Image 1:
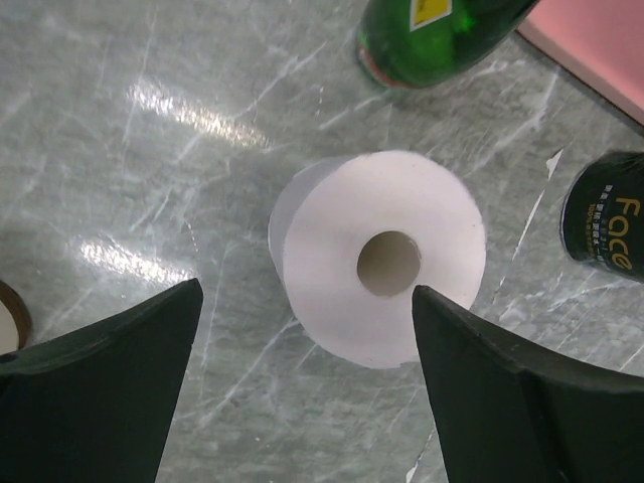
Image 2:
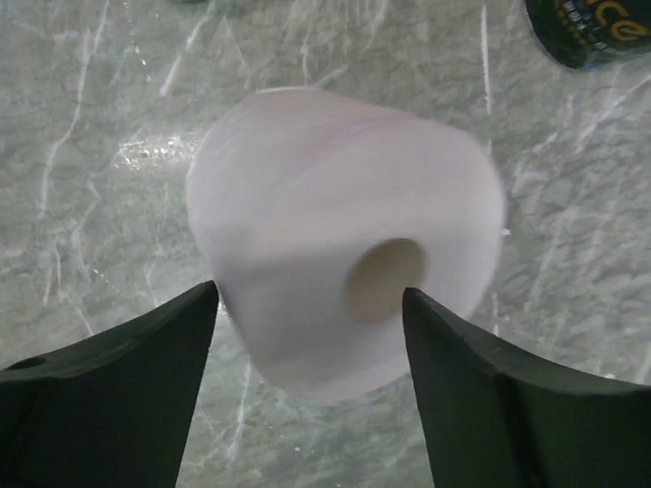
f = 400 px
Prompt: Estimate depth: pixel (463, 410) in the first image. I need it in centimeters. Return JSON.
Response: {"estimate_cm": 9.5}

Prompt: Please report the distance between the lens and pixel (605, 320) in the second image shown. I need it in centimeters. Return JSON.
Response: {"estimate_cm": 28.2}

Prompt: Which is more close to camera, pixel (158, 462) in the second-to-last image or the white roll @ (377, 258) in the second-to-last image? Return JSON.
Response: {"estimate": "pixel (158, 462) in the second-to-last image"}

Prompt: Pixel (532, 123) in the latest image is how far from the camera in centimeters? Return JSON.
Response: {"estimate_cm": 24.9}

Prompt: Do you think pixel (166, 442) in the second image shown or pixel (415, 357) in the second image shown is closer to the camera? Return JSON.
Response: {"estimate": "pixel (166, 442) in the second image shown"}

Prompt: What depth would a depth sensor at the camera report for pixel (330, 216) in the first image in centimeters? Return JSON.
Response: {"estimate_cm": 19.1}

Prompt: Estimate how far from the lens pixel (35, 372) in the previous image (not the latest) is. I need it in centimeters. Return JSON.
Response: {"estimate_cm": 6.5}

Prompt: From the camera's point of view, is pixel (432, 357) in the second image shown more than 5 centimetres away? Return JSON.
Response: {"estimate": true}

